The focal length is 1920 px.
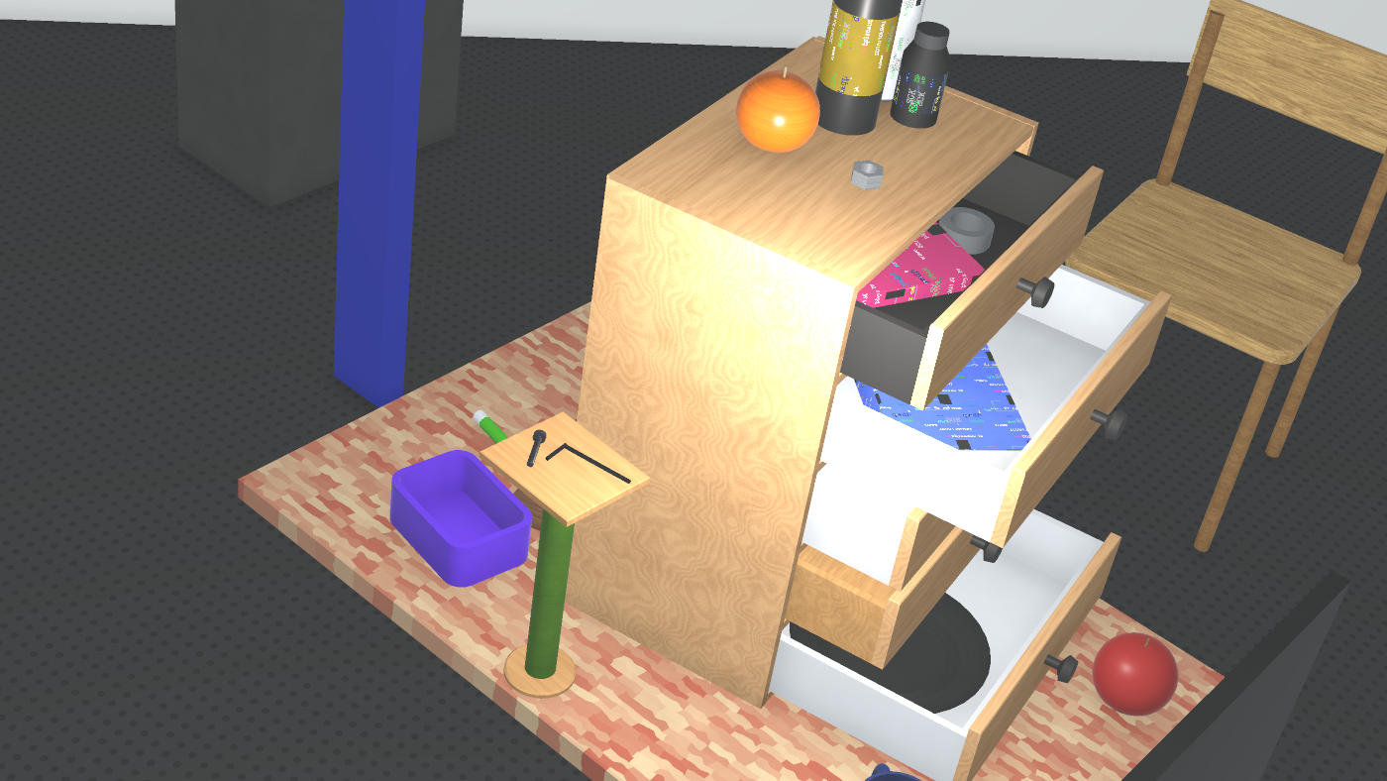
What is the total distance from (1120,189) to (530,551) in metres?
2.990

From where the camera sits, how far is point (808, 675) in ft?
5.864

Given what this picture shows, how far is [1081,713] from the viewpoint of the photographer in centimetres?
187.3

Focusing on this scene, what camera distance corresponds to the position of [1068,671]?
1.830 metres

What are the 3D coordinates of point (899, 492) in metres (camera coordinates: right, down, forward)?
(0.174, 0.086, 1.627)

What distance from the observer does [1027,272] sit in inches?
66.23

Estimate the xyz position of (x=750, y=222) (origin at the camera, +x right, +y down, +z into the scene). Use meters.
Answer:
(0.047, -0.139, 1.591)

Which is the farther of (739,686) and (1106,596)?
(1106,596)

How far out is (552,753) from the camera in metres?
2.949

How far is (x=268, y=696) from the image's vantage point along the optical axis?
2965mm

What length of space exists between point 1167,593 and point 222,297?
1.887 meters

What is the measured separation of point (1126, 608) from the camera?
340.1 cm

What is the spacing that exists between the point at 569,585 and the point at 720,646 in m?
0.173

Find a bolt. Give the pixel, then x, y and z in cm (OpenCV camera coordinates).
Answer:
(538,440), at (-13.5, 4.4, 167.2)

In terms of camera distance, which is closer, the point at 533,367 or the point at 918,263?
the point at 918,263

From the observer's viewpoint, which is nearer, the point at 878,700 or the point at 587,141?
the point at 878,700

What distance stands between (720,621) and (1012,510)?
13.56 inches

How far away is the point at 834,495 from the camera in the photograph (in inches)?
65.64
